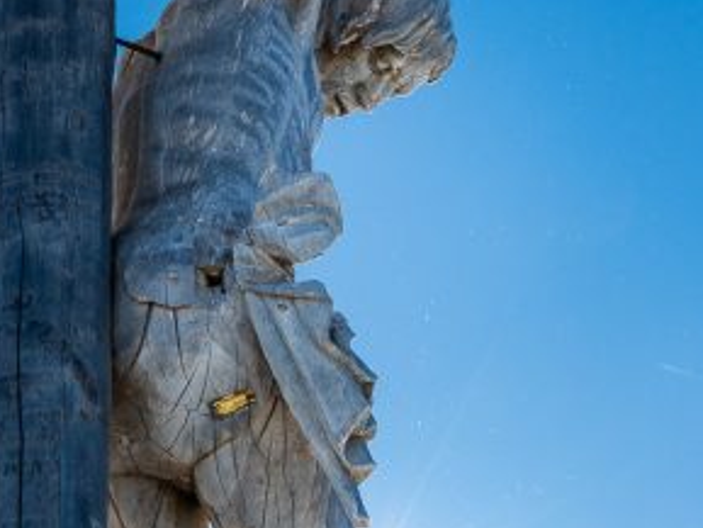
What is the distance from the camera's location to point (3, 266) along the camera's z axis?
567cm

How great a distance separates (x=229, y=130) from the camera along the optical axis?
650 centimetres

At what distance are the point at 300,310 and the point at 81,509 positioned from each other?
86 cm

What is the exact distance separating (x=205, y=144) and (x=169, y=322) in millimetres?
583

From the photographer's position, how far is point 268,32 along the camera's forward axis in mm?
6740

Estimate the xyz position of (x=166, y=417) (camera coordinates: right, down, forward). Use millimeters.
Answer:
(-391, 324, 6081)

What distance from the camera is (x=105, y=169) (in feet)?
19.6

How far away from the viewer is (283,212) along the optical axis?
6.19m

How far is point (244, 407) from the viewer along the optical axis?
20.1 ft

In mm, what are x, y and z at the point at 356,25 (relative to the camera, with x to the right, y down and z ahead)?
(12, -592, 7137)

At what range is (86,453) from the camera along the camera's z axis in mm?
5515

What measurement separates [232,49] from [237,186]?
1.46ft

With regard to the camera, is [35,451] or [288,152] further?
[288,152]

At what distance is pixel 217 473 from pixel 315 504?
218 mm

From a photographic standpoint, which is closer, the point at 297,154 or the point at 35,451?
the point at 35,451

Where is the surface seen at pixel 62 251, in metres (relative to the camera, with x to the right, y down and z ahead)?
(-0.58, -0.02, 5.75)

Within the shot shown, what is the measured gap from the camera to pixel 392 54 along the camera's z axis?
7.20 meters

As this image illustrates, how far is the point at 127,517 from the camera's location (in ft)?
20.4

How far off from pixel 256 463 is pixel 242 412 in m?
0.11

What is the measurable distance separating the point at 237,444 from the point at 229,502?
0.13 m
